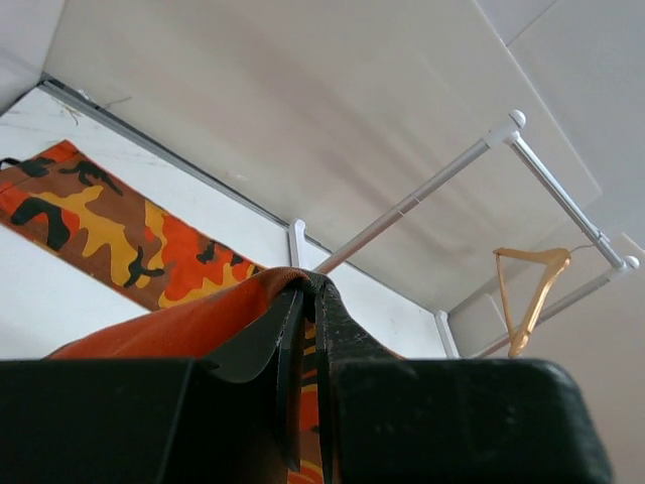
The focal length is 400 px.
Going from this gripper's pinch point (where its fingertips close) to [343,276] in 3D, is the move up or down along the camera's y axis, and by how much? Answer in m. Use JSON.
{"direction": "down", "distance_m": 0.053}

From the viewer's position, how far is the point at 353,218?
0.95 metres

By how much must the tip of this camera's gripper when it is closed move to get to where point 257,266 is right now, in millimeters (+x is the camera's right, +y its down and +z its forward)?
(-119, 19, 576)

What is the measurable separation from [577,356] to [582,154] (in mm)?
475

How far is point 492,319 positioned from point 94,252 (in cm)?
101.6

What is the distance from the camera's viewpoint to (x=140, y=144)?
722mm

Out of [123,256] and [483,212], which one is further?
[483,212]

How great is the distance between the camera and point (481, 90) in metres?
0.77

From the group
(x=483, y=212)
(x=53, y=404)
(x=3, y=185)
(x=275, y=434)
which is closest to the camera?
(x=53, y=404)

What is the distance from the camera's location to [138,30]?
627 mm

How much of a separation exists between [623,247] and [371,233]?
0.67 meters

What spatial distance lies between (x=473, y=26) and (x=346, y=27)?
22.9 cm

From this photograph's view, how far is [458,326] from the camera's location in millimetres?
1203

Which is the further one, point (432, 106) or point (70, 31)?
point (432, 106)

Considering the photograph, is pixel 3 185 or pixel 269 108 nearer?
pixel 3 185

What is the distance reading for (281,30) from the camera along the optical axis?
2.143 ft

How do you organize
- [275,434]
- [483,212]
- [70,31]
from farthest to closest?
1. [483,212]
2. [70,31]
3. [275,434]

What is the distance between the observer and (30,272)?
444 millimetres

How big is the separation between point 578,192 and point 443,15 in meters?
0.59

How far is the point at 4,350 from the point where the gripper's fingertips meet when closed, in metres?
0.40

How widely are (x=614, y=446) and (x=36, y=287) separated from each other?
1.04 metres

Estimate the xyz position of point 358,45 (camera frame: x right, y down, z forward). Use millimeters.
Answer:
(58, -353, 687)

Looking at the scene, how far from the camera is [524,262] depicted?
44.48 inches

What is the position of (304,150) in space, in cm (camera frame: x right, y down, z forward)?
(-4.2, -19.9, 81.1)

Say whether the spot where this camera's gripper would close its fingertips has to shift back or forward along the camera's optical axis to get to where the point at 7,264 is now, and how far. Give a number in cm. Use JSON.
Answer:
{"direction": "forward", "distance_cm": 28.3}

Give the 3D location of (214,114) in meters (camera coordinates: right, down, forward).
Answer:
(-0.208, -0.250, 0.736)

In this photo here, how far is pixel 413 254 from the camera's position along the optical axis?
105.7 centimetres
